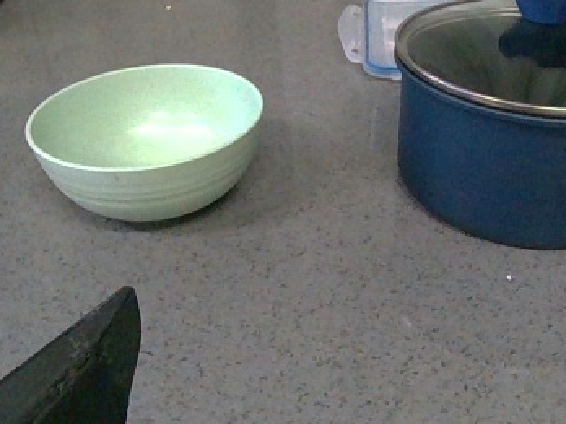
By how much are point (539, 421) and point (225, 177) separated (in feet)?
0.651

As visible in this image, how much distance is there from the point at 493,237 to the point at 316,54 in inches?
11.78

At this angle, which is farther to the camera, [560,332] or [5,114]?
[5,114]

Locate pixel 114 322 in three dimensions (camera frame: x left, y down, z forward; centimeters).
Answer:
(2.3, 1.5, 9.3)

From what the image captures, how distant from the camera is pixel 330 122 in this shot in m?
0.475

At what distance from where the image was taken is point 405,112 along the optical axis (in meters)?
0.367

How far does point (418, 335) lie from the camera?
0.297m

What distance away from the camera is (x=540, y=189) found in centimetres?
31.5

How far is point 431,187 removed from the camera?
36.0cm

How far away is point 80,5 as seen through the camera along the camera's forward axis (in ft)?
2.412

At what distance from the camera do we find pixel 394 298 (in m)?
0.318

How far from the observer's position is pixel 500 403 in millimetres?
264

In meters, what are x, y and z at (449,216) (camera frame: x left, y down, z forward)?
(-0.094, 0.003, 0.357)

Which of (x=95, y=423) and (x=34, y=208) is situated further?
(x=34, y=208)

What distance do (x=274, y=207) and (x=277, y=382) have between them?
130mm

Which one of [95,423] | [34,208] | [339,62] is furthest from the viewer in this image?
[339,62]

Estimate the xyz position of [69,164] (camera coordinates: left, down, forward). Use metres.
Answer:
(0.106, -0.024, 0.332)

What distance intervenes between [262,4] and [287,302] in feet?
1.566

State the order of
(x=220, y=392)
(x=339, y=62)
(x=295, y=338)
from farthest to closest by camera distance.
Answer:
(x=339, y=62) > (x=295, y=338) > (x=220, y=392)

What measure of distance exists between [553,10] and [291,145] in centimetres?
19.5

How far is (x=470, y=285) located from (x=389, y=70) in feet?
0.860

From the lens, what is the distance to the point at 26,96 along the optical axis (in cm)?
53.9
